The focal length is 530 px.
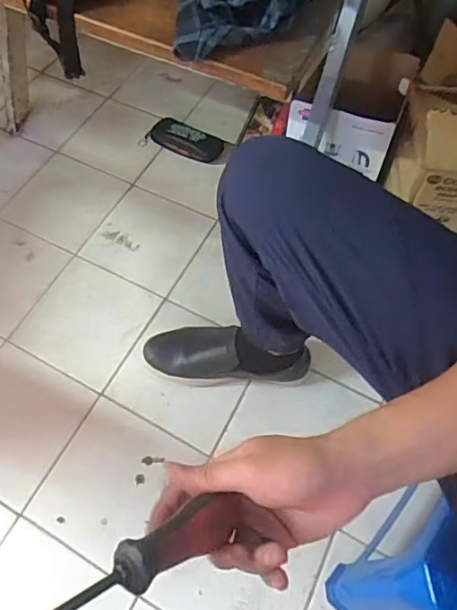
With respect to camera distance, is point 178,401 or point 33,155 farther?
point 33,155

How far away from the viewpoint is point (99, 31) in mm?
691

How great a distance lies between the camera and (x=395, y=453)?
389 millimetres

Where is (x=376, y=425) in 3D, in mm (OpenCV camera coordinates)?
(104, 84, 392)

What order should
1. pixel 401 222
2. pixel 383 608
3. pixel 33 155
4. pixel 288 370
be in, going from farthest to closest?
pixel 33 155 > pixel 288 370 > pixel 383 608 > pixel 401 222

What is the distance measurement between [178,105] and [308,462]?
993mm

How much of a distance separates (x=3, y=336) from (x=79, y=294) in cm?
14.3

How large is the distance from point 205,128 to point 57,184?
32.9 cm

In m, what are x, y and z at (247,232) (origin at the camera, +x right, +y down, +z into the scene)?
(0.017, -0.065, 0.470)

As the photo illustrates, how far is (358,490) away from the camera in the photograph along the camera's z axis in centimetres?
38.8

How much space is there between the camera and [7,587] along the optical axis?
735mm

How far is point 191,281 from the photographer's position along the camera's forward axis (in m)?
0.948

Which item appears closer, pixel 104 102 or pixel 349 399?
pixel 349 399

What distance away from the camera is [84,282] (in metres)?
0.938

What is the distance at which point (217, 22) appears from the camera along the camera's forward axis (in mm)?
652

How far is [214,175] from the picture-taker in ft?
3.455

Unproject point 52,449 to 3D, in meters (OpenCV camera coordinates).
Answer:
(-0.263, 0.213, 0.802)

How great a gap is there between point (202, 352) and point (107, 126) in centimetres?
59.9

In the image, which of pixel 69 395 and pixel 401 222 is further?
pixel 69 395

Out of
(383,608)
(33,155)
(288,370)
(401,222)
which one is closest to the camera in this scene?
(401,222)

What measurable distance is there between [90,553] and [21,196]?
2.158ft

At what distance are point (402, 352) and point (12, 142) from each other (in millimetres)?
956

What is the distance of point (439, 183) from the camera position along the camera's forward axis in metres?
0.791
